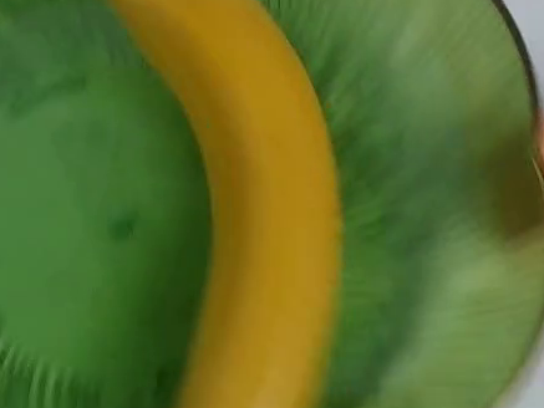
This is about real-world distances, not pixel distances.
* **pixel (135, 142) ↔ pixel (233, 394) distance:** 11 cm.
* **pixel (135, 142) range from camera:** 38 cm.
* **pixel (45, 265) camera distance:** 36 cm.
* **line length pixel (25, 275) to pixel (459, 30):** 16 cm.
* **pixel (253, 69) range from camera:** 34 cm.
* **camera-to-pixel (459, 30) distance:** 37 cm.
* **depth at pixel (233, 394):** 32 cm.
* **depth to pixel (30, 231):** 37 cm.
